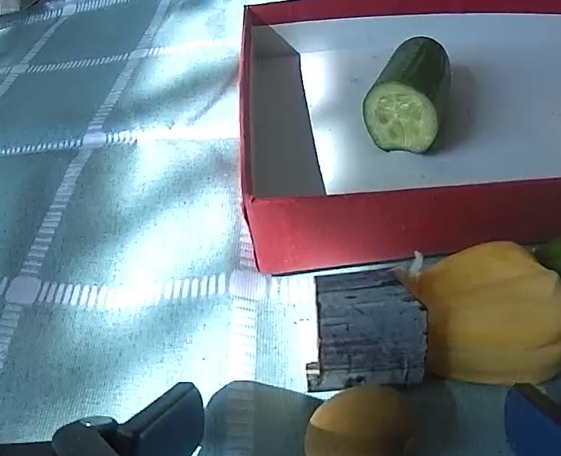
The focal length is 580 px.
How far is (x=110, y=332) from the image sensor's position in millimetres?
198

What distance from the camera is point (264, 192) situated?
0.24 meters

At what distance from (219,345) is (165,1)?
0.34 meters

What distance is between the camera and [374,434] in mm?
140

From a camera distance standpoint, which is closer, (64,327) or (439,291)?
(439,291)

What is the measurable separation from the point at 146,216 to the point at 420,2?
0.21 metres

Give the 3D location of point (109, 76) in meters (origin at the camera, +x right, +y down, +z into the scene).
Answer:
(-0.109, -0.095, 0.348)

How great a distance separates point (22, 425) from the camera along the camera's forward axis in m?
0.17

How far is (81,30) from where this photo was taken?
1.359ft

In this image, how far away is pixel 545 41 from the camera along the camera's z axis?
327 mm

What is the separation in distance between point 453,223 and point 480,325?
0.04m

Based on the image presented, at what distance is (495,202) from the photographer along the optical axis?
7.30 inches

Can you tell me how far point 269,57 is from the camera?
33.7 cm

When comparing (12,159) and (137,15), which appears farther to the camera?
(137,15)

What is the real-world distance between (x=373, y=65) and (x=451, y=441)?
0.732ft

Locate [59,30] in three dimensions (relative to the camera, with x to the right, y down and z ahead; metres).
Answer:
(-0.179, -0.157, 0.422)

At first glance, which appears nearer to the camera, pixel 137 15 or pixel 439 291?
pixel 439 291
